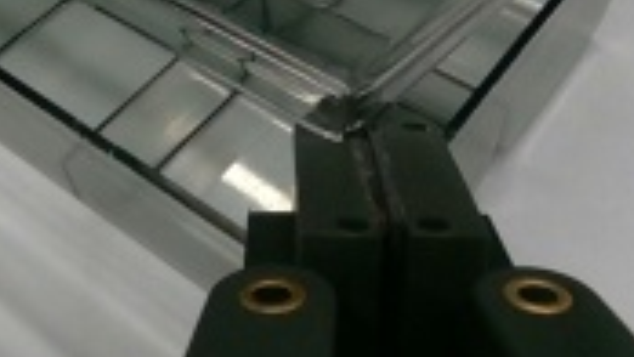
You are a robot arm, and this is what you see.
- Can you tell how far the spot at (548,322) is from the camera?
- approximately 6.7cm
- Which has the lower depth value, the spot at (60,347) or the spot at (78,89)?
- the spot at (60,347)
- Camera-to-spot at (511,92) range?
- approximately 14.2cm
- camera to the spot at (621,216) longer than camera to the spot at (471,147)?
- yes
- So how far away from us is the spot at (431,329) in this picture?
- approximately 7.7cm
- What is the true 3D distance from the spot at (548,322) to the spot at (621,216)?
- approximately 11.2cm
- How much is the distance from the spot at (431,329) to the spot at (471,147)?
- approximately 6.5cm
